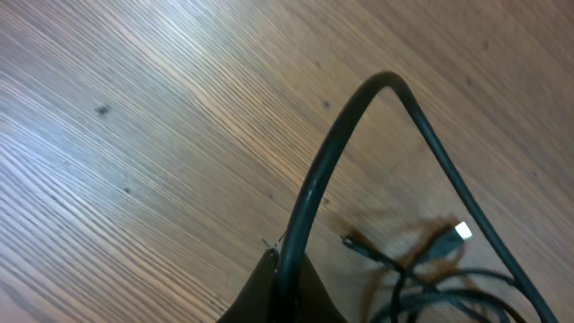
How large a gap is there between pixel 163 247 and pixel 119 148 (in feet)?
0.297

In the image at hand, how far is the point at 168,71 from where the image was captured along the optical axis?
0.220 m

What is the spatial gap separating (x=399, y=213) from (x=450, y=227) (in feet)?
0.162

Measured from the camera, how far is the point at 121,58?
21.7 centimetres

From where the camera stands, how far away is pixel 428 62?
226 millimetres

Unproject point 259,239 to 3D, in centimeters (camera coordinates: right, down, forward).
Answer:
(-2.4, 6.6, 25.1)

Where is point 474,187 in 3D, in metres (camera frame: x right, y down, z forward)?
(0.162, 0.021, 0.249)

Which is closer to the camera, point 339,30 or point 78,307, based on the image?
point 339,30

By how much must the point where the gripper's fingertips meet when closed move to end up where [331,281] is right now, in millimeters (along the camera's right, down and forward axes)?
(41, 74, 167)

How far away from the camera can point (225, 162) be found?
0.775 ft

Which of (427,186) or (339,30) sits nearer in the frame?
(339,30)

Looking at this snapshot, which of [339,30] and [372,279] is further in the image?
[372,279]

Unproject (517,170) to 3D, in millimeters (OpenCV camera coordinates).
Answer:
(198, 6, 247)

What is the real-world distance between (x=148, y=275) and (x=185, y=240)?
0.049 m

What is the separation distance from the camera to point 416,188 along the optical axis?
0.247 meters

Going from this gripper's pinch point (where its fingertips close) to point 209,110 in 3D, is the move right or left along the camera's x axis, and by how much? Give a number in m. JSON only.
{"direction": "left", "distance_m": 0.060}

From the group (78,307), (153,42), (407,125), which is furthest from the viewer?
(78,307)

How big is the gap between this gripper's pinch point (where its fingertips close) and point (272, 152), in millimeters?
147

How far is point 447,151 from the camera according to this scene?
0.241m

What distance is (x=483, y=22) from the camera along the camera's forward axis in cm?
22.1

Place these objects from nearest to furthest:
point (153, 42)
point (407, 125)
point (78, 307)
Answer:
point (153, 42), point (407, 125), point (78, 307)

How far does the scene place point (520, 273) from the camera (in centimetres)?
26.5

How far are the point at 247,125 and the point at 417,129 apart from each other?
0.137 meters

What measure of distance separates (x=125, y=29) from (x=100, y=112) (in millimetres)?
66

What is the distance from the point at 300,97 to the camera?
22.8 centimetres

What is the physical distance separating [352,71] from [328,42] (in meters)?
0.028

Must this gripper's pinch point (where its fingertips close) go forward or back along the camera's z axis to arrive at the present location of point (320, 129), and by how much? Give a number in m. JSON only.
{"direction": "forward", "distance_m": 0.138}
